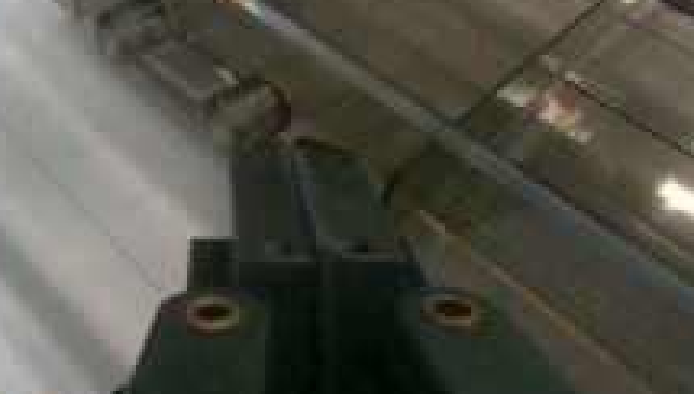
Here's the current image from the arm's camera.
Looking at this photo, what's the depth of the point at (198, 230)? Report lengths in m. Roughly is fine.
Around 0.19 m.

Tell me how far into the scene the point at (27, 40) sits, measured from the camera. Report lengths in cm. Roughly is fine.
About 22 cm from the camera.

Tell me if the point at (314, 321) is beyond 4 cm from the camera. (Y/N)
Y

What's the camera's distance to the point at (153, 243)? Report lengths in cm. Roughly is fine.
Estimated at 18 cm.

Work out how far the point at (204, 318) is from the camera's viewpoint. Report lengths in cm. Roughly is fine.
Depth: 7 cm.

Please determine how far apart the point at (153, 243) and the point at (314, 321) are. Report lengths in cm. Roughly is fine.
Just about 11 cm.

